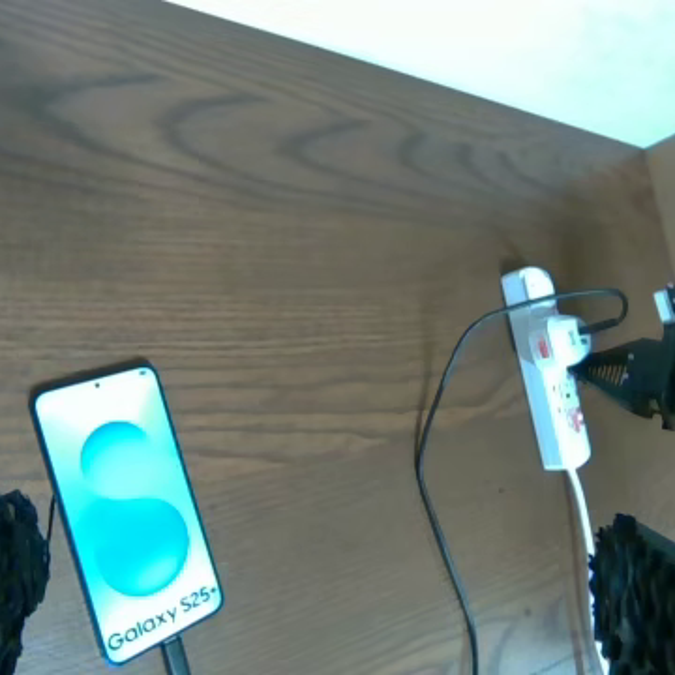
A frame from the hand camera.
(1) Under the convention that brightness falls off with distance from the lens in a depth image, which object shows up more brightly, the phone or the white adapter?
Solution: the phone
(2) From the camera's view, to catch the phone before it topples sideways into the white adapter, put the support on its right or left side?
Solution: right
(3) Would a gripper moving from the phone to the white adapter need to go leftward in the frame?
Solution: no
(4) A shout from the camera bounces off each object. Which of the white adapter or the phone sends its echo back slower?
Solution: the white adapter
